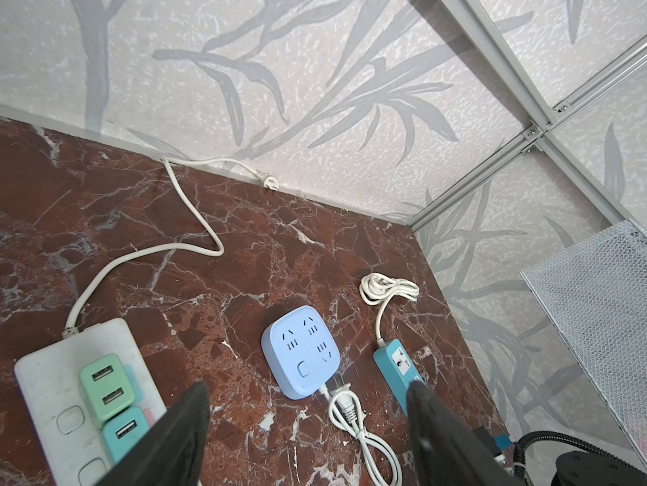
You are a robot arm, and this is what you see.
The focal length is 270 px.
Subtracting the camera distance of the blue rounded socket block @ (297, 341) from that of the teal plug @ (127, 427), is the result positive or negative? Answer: negative
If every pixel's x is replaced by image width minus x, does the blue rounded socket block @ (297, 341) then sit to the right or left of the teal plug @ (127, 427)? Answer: left
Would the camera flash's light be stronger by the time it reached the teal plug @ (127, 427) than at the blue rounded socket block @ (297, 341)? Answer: yes
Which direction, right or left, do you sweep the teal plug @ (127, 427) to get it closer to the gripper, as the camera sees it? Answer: right
